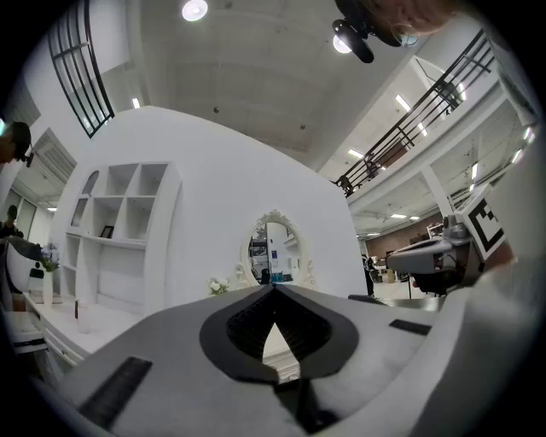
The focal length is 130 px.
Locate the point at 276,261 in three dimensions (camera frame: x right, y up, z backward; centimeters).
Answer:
(2.9, -36.1, -104.5)

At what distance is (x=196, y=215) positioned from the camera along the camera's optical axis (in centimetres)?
96.2

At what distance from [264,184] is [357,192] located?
3.34 metres

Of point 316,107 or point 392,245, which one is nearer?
point 316,107

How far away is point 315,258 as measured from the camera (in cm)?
112.9

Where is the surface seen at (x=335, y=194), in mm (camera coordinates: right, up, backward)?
(824, 324, -1592)

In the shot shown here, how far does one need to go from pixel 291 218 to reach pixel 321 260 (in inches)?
19.18

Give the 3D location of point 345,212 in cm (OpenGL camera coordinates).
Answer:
(91.3, 8.3, -151.6)

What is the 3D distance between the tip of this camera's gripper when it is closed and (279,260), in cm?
99.5

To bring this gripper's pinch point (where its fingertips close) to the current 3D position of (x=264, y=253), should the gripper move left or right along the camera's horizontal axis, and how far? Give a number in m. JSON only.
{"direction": "left", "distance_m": 0.085}

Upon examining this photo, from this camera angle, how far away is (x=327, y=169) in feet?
19.56

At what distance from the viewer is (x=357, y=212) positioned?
3.69m

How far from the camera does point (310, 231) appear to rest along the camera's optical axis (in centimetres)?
122.7

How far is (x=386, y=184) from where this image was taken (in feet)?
7.99

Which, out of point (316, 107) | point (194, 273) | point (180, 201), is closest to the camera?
point (194, 273)

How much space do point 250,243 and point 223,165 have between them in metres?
0.85

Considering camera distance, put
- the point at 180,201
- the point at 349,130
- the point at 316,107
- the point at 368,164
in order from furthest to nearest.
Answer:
the point at 349,130 > the point at 316,107 > the point at 368,164 > the point at 180,201

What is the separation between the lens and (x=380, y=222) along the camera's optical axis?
477.4 centimetres

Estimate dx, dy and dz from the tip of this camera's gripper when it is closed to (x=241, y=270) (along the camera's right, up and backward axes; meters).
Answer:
(-0.236, -0.321, -0.771)

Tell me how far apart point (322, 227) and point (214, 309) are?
135.5cm

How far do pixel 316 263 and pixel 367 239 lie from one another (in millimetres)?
6795

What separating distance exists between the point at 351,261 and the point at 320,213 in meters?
0.63

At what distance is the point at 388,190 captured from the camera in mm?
2400

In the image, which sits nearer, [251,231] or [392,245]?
[251,231]

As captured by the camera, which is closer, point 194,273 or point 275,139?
point 194,273

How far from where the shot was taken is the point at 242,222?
3.490 feet

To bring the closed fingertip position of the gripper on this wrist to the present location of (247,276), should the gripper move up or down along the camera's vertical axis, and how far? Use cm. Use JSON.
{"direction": "down", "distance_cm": 36.6}
